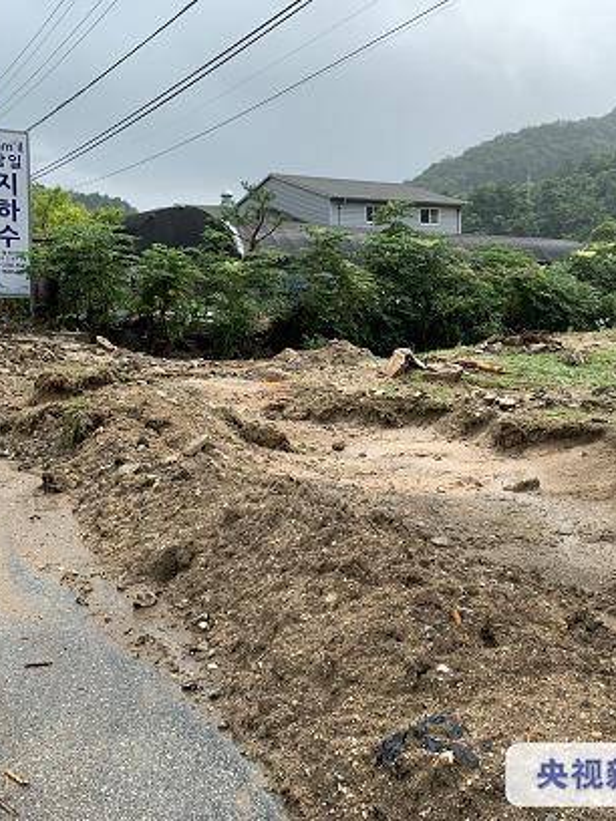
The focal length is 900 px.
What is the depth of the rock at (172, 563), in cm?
506.4
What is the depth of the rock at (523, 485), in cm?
677.0
